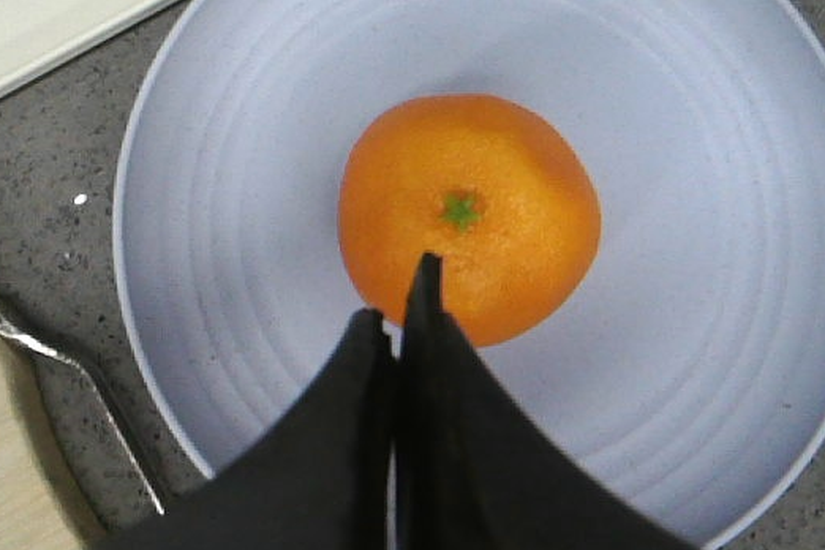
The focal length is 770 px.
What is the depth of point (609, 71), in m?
0.27
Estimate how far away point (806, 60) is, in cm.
24.7
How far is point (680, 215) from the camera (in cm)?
26.1
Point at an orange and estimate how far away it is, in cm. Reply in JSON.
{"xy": [460, 177], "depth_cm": 20.5}
